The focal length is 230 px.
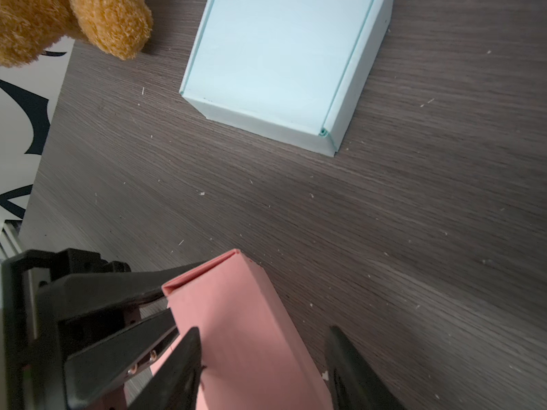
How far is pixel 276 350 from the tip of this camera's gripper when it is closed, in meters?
0.008

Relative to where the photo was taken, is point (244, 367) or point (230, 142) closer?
point (244, 367)

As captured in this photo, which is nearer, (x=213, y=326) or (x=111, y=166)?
(x=213, y=326)

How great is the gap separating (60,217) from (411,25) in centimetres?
52.2

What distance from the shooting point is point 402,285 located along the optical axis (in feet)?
0.533

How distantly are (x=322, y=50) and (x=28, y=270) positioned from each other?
8.56 inches

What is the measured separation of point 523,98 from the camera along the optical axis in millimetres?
147

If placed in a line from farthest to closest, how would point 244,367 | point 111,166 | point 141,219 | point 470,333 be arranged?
1. point 111,166
2. point 141,219
3. point 470,333
4. point 244,367

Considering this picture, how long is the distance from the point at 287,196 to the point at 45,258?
16.7 centimetres

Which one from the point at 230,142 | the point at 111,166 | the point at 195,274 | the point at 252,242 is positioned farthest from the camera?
the point at 111,166

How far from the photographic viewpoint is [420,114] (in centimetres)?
16.8

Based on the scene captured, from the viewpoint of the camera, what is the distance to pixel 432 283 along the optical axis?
15.6cm

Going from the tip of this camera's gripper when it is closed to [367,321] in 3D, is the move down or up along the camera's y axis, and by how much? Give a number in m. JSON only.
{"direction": "down", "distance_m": 0.028}

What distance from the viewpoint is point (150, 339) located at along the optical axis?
0.111m

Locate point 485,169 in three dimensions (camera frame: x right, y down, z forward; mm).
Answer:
(134, -21, 151)

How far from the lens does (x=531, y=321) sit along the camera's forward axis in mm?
136

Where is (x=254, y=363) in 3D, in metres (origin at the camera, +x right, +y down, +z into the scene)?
(-0.008, 0.060, 0.092)

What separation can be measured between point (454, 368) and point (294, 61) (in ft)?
0.714

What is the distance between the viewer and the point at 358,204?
0.179 m

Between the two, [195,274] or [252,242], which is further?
[252,242]

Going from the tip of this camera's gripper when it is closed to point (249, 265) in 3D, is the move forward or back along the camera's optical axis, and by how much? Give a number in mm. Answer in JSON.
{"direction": "forward", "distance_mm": 20}

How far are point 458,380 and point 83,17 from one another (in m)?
0.443

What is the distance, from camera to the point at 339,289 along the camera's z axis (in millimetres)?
179

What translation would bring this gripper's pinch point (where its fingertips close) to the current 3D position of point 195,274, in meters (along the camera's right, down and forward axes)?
(-0.035, -0.018, 0.022)

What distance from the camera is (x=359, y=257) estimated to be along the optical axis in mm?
175

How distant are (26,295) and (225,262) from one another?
10.6cm

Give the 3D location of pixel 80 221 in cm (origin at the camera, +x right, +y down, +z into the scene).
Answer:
(-29.9, 2.3, 34.3)
